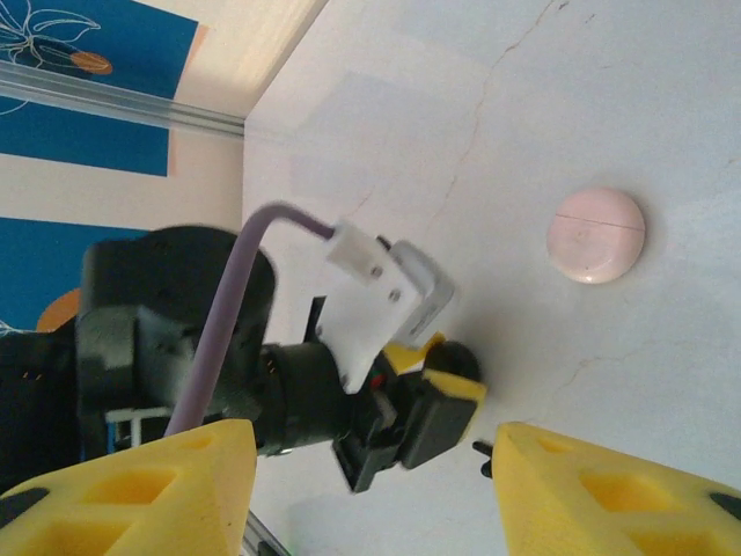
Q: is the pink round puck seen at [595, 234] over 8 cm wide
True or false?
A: false
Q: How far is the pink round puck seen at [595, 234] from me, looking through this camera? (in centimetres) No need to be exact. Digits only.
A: 22
